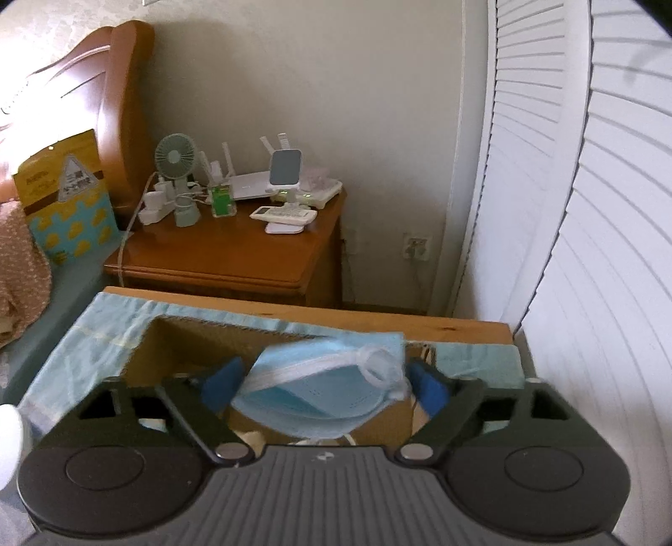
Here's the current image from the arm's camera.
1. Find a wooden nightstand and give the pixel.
x=234, y=248
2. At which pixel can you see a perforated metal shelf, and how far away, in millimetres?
I can't see the perforated metal shelf here.
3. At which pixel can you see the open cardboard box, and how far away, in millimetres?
x=189, y=339, 252 mm
